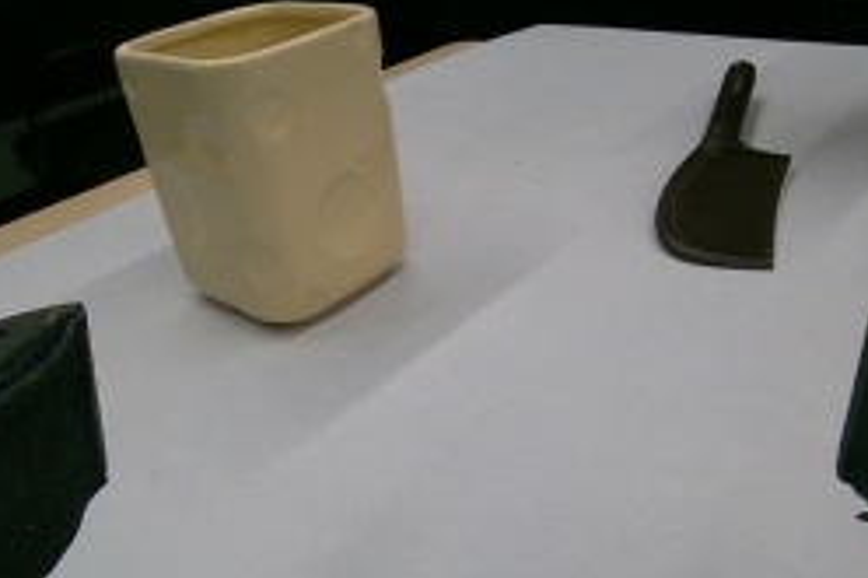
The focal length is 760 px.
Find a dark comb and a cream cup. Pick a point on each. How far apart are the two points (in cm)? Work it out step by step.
Dark comb: pixel (726, 187), depth ≈ 36.2 cm
Cream cup: pixel (271, 155), depth ≈ 27.2 cm
Difference in the image plane ≈ 20.0 cm
Depth difference = 36.2 - 27.2 = 9.0 cm
Straight-line distance = sqrt(difference in the image plane^2 + depth difference^2) = sqrt(20.0^2 + 9.0^2) = 21.9 cm
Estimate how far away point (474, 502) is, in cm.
22.6
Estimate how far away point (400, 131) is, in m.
0.509
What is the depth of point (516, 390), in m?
0.268
